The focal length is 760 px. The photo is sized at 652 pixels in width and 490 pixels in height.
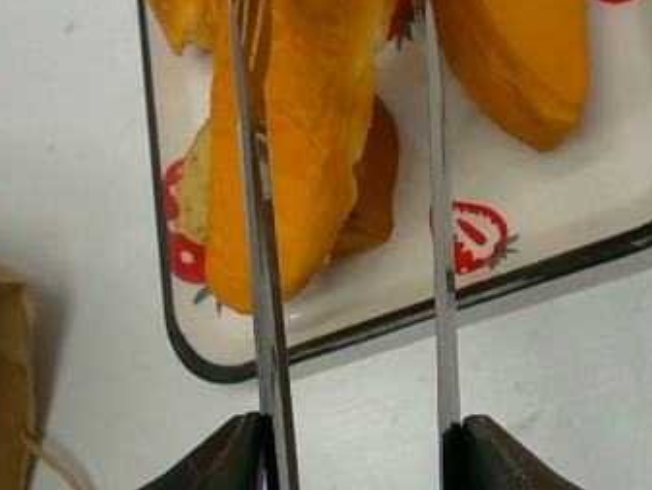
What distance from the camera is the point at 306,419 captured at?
0.334 metres

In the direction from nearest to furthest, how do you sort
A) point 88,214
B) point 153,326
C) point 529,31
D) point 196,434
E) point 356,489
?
point 529,31 → point 356,489 → point 196,434 → point 153,326 → point 88,214

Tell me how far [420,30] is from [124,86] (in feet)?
0.666

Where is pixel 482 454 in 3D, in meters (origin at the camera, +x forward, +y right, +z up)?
(0.128, 0.027, -0.036)

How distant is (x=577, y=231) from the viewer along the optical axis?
27.9cm

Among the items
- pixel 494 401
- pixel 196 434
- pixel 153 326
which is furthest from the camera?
pixel 153 326

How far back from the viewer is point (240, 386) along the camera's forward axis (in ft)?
1.184

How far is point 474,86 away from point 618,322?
99mm

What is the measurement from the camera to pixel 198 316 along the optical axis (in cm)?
37.7

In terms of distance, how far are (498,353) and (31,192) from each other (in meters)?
0.340

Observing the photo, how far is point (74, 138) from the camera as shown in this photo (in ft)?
1.596

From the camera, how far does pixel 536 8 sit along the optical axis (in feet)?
0.871

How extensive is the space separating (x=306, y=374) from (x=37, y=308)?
0.697 feet

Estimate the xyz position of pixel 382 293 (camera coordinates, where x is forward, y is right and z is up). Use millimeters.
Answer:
(323, 24, -21)

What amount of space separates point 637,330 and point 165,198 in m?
0.244

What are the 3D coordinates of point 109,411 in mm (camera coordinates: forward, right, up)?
(411, -117, -90)

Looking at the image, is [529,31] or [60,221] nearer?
[529,31]

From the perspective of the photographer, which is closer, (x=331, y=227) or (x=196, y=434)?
(x=331, y=227)

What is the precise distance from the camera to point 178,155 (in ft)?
1.349

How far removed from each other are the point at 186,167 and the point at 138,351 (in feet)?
0.341

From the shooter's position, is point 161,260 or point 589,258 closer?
point 589,258

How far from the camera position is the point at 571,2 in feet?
0.886

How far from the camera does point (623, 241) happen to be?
10.19 inches
